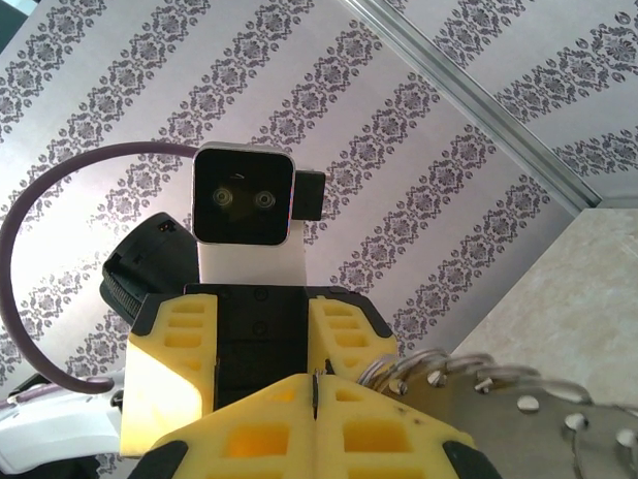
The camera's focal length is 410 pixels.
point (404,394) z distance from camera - 10 centimetres
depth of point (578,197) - 70 centimetres
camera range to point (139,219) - 73 centimetres
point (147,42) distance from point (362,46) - 38 centimetres
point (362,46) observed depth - 70 centimetres
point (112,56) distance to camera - 71 centimetres
